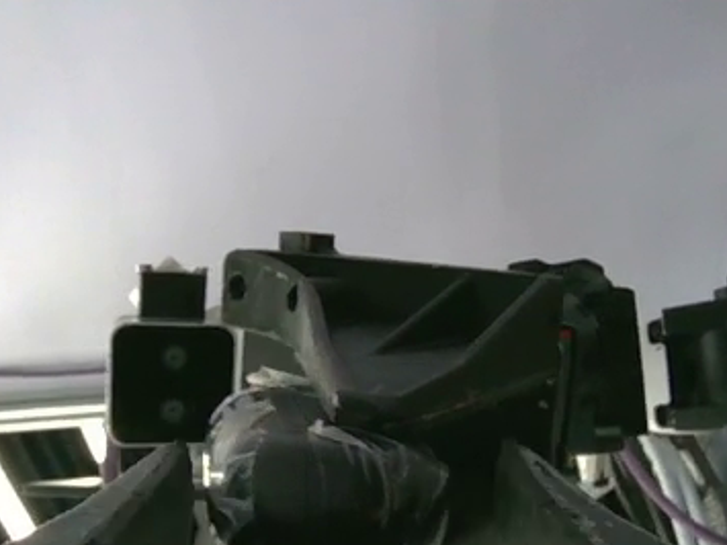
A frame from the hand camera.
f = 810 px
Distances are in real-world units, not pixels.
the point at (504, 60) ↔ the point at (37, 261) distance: 0.471 m
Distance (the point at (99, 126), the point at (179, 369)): 0.484 m
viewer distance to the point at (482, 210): 0.739 m
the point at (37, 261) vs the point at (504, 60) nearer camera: the point at (504, 60)
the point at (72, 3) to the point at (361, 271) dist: 0.520 m
